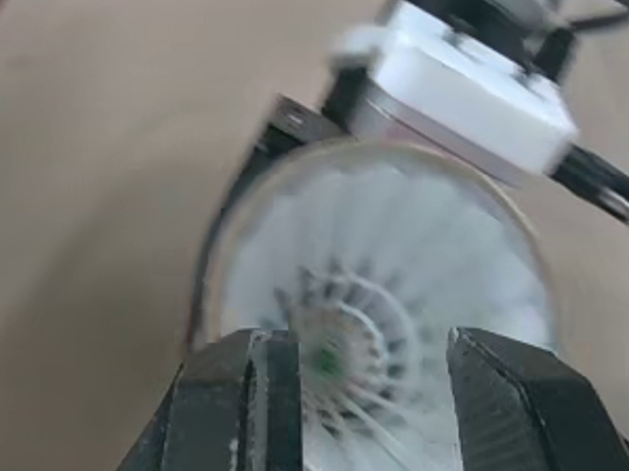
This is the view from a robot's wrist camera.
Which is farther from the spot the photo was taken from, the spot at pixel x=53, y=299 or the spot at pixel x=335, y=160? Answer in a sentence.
The spot at pixel x=53, y=299 is further.
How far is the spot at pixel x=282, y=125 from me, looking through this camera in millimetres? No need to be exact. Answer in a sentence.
It's roughly 236 millimetres from the lens.
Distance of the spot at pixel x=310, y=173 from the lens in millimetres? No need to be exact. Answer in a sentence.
It's about 159 millimetres away.
